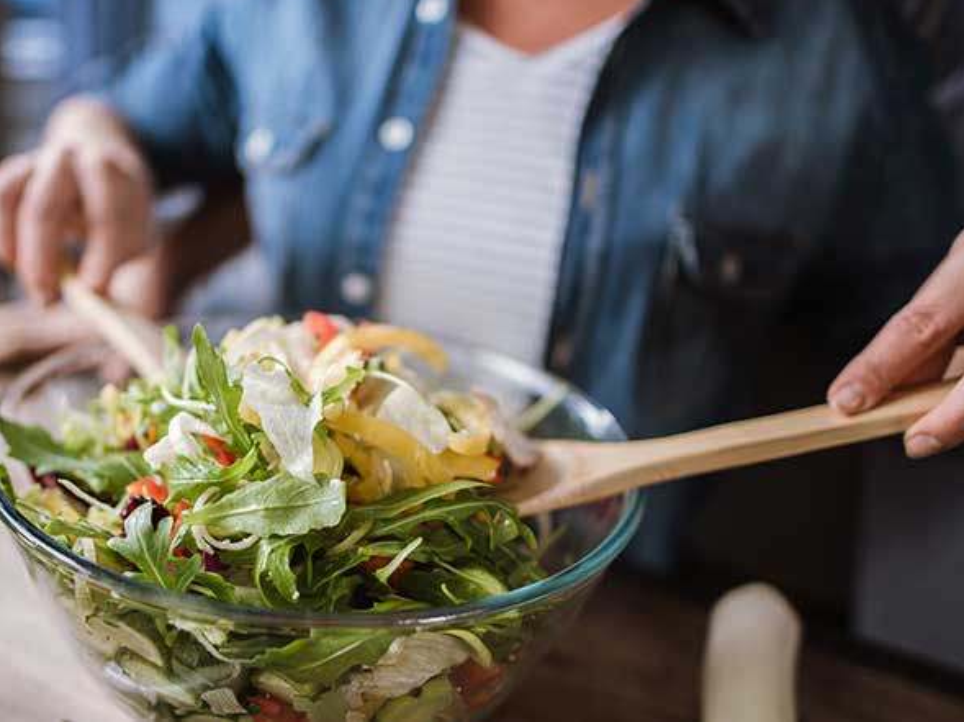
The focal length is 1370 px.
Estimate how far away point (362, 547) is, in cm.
54.0
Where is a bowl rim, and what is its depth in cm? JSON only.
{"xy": [306, 619], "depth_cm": 50.0}
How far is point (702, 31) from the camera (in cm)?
84.5
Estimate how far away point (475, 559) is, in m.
0.56
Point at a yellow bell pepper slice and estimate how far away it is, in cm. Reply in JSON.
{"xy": [393, 446], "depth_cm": 56.4}
